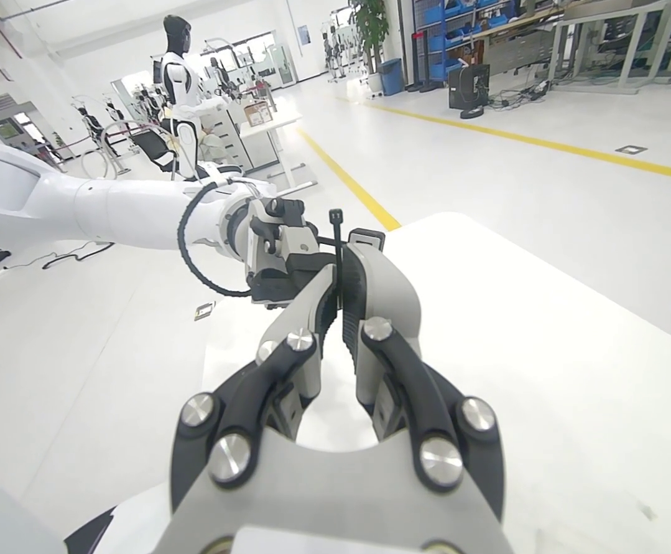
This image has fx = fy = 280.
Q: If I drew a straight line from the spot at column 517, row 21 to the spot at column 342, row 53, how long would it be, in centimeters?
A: Around 371.0 cm.
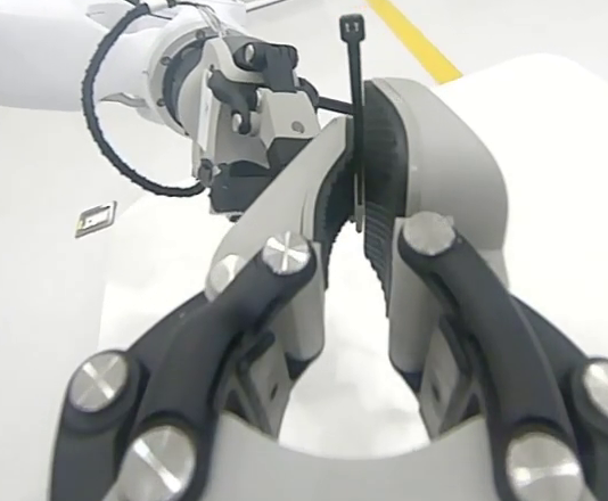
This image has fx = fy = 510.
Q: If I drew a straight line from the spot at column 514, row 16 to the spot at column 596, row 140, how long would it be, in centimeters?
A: Around 175.3 cm.
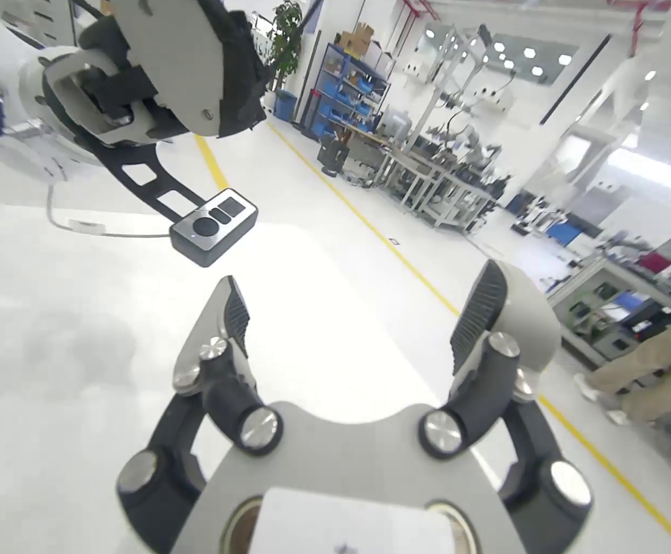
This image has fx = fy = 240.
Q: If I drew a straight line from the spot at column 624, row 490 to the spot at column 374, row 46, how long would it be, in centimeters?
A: Around 595.6 cm.
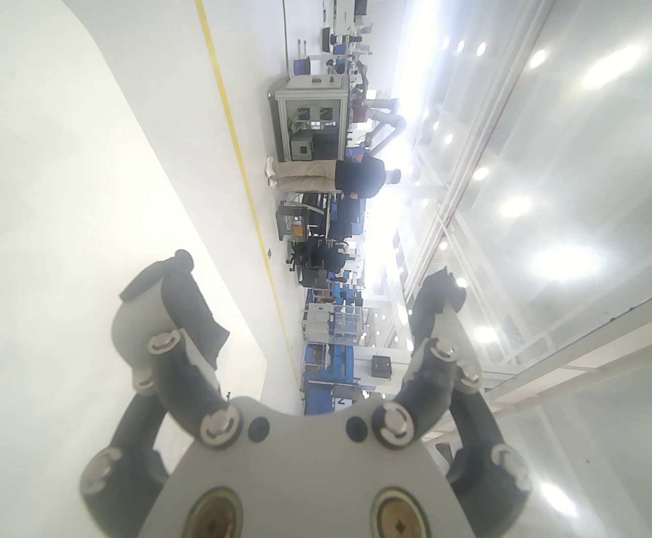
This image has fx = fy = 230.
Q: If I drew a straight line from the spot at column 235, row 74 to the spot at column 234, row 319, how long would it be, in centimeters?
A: Around 220.9 cm.
